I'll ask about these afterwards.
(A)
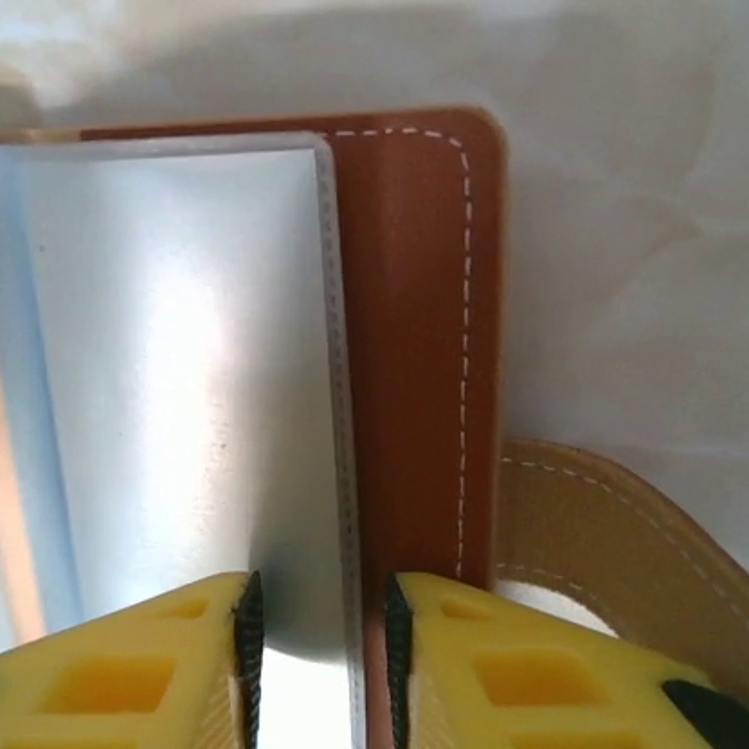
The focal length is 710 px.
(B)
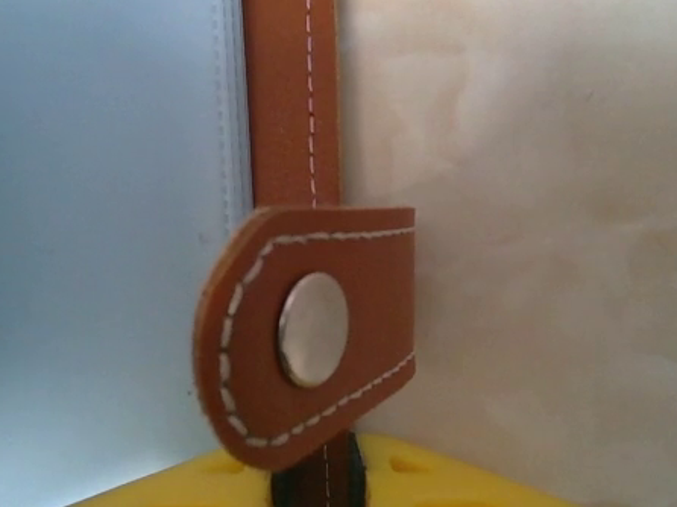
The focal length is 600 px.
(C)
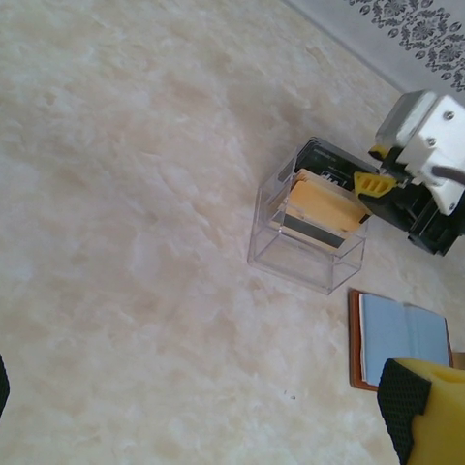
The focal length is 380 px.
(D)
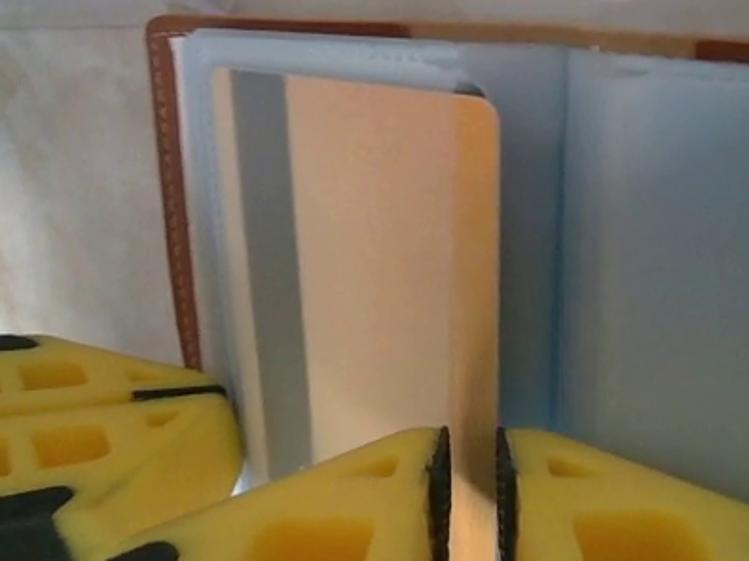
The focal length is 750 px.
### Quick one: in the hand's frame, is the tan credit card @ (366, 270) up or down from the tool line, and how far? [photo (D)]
up 1.8 cm

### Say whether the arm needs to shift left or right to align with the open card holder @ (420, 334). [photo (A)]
right

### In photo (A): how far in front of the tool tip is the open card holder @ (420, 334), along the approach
0.8 cm

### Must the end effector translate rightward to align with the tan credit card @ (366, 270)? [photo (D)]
no

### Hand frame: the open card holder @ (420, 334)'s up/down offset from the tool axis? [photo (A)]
up 3.6 cm

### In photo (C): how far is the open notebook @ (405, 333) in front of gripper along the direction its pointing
26.6 cm

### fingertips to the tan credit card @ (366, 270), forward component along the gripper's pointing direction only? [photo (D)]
1.6 cm

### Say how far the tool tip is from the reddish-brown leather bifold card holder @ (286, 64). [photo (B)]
6.1 cm

